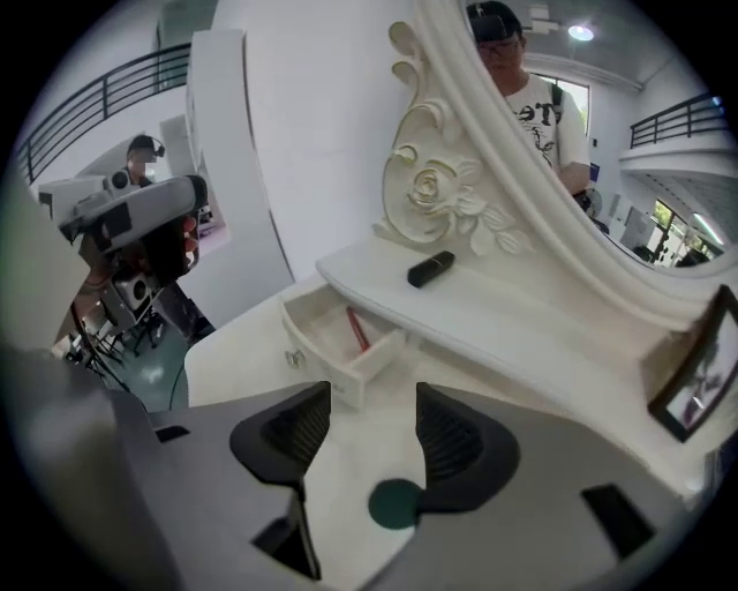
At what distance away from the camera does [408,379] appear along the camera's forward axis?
0.212 meters

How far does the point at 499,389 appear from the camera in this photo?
0.603 feet

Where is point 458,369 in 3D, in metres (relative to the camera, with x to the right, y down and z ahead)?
(0.120, 0.102, 0.214)

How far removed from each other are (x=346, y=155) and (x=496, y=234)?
1.116 feet

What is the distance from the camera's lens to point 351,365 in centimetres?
15.6

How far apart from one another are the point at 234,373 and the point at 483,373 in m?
0.369

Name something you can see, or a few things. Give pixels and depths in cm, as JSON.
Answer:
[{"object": "short black tube", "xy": [429, 269], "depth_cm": 20.0}, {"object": "drawer", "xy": [333, 348], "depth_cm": 25.3}, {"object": "thin red pencil", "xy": [356, 329], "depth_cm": 27.0}]

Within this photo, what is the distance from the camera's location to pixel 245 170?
26.27 inches

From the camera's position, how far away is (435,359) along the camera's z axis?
230mm

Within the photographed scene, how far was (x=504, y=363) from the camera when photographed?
0.402 feet

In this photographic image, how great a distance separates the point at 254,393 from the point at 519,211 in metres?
0.398

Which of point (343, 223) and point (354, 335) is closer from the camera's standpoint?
point (354, 335)

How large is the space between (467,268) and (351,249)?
187 millimetres

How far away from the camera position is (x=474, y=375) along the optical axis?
0.671ft

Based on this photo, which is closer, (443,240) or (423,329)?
(423,329)

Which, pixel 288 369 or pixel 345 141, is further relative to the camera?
pixel 345 141

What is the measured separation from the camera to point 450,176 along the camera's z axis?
17.0cm

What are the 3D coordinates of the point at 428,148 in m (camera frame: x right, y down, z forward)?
(0.071, -0.184, 0.174)
